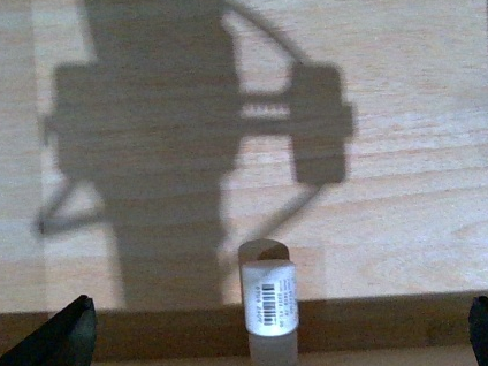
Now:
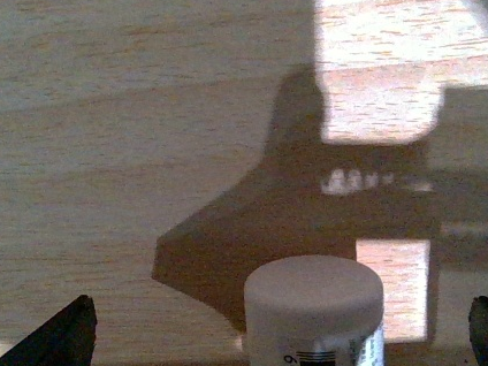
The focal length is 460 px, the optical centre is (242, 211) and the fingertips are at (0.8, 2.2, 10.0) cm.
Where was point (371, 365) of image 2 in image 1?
[289, 292]
